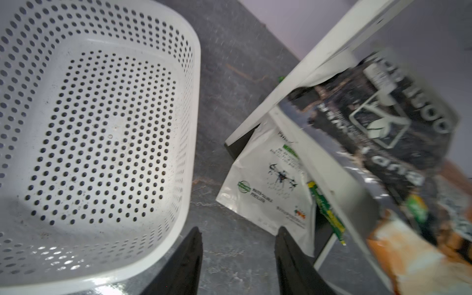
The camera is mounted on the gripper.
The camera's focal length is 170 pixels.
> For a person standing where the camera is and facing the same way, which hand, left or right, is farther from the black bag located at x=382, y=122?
left
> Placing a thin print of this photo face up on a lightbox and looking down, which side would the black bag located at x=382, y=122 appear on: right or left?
right
